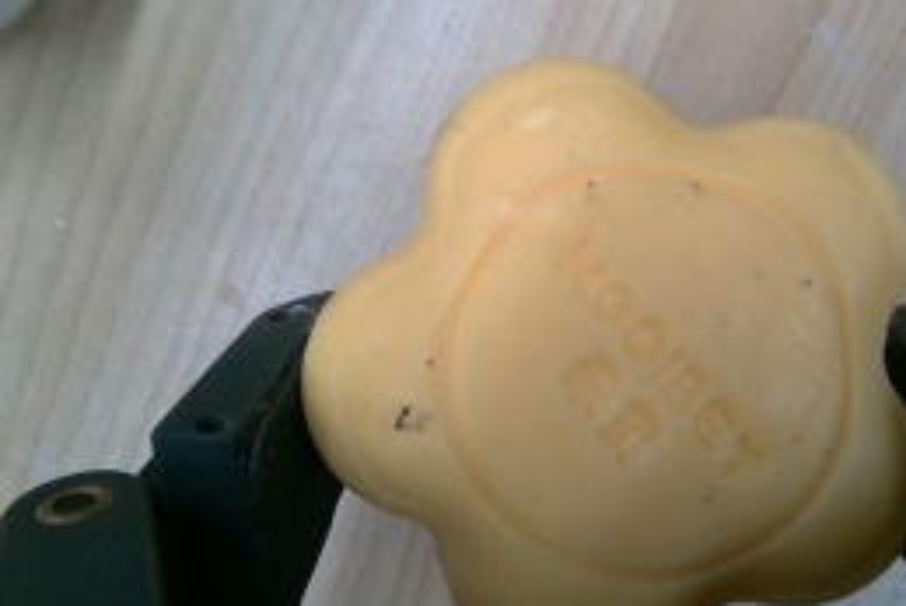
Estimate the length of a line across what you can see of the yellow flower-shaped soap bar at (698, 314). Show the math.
Real span ~ 5.3 cm
Endpoints: (436, 532), (875, 168)
Span in pixels = sqrt((875 - 436)**2 + (532 - 168)**2) = 570 px
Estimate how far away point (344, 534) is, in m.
0.129
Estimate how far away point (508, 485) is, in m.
0.064
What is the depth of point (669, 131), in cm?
7.0
